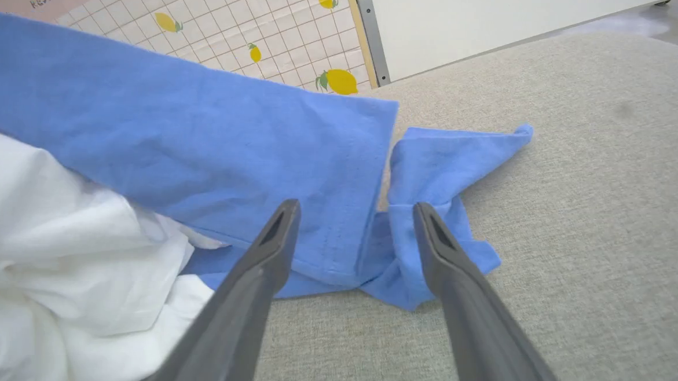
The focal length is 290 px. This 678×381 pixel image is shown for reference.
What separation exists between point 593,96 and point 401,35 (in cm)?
79.5

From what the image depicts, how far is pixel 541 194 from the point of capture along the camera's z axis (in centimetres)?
17.7

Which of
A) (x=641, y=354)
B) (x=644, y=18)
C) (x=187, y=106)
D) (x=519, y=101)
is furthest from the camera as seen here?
(x=644, y=18)

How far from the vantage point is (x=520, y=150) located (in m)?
0.208

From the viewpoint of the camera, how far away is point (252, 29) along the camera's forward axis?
29.08 inches

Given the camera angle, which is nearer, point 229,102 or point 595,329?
point 595,329

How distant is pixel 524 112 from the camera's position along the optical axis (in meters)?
0.238

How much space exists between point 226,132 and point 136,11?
0.820m

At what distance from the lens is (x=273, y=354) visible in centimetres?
15.1

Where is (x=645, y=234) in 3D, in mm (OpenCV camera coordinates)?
(164, 24, 143)

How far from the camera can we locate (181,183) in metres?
0.158

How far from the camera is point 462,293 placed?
70mm

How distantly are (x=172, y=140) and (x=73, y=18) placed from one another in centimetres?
90.9

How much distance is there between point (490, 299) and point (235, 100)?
0.530ft

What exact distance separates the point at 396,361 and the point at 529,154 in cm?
16.9

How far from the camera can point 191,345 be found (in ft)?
0.185

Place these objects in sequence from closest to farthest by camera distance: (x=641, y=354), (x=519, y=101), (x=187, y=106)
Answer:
(x=641, y=354), (x=187, y=106), (x=519, y=101)

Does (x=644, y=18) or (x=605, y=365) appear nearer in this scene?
(x=605, y=365)

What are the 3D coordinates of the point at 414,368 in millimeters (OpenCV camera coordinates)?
(34, 80, 128)

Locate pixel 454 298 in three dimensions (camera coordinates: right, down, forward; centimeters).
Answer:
(2.9, 2.7, 7.2)

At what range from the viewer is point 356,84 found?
84.0cm

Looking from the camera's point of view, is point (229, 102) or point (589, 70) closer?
point (229, 102)

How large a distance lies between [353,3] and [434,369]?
79.8cm
